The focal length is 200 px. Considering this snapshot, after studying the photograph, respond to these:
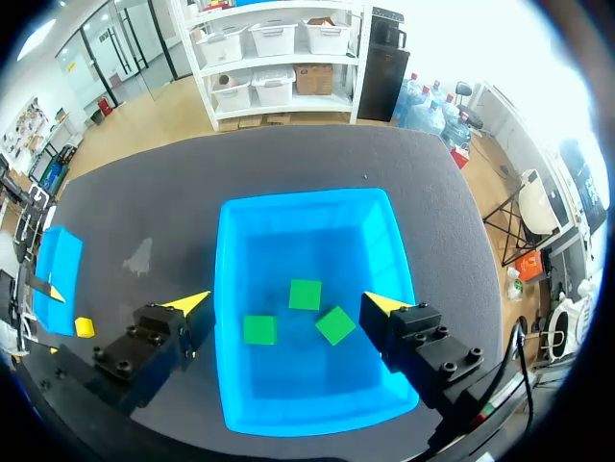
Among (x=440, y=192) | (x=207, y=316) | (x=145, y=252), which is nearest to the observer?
(x=207, y=316)

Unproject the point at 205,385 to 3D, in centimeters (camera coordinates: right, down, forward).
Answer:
(-11.1, 19.7, 17.2)

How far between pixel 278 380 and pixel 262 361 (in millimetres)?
29

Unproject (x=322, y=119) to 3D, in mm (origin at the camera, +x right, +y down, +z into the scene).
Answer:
(211, -818, 1429)

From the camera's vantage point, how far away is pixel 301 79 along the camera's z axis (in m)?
1.215

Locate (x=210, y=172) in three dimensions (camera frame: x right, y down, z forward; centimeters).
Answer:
(-14.1, -8.7, 31.2)

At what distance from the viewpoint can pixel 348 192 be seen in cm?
19.5

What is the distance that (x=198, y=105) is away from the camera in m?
1.728

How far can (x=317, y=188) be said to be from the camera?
28.5 centimetres

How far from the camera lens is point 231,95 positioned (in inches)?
46.17

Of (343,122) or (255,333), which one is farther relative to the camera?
(343,122)

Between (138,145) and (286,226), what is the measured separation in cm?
223.3

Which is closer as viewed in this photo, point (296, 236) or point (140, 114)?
point (296, 236)

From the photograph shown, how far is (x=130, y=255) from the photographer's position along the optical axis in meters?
0.252

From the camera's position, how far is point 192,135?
58.80 inches

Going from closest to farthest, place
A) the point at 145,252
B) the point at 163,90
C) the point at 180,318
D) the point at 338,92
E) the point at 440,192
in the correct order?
the point at 180,318 → the point at 145,252 → the point at 440,192 → the point at 338,92 → the point at 163,90

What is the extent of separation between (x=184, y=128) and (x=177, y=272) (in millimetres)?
1865

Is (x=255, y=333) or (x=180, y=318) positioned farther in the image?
(x=255, y=333)

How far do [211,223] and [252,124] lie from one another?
1.397m

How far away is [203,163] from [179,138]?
5.298 ft

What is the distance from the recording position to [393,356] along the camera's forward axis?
2.66 inches

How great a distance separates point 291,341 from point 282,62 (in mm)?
1378

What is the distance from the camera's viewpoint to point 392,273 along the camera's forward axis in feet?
0.574
